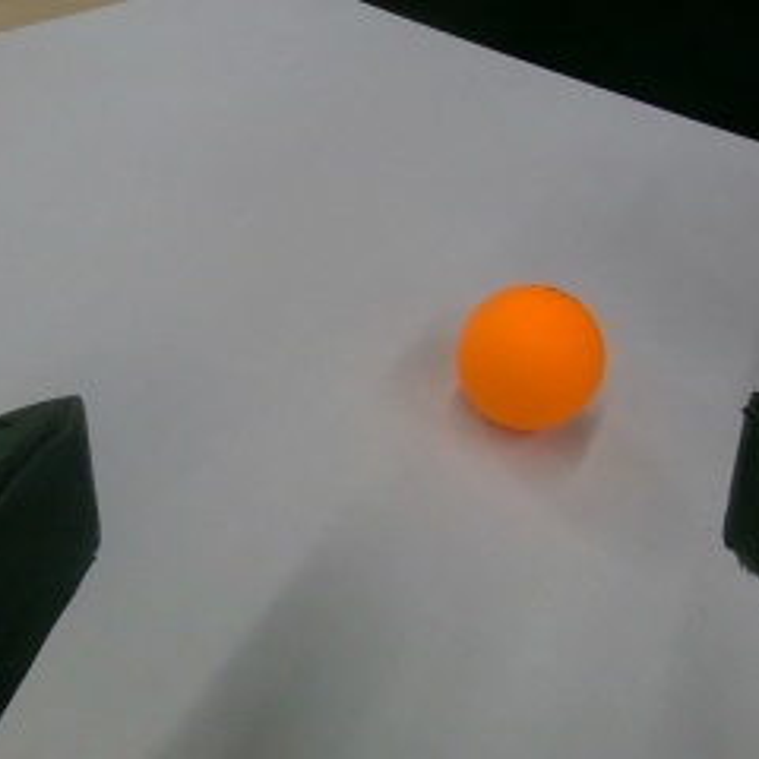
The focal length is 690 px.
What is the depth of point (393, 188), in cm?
28.8
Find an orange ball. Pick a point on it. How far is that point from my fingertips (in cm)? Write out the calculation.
Where the fingertips would meet: at (400, 425), depth ≈ 11.4 cm
Orange ball: at (529, 343), depth ≈ 17.6 cm
Forward = object depth − fingertip depth = 17.6 − 11.4 = 6.2 cm
Right of the fingertips ≈ 3.8 cm
Down from the fingertips ≈ -1.7 cm
Total distance = √(forward² + right² + down²) = √(6.2² + 3.8² + (-1.7)²) = 7.5 cm
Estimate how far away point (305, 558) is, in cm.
16.4
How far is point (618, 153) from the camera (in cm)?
33.6
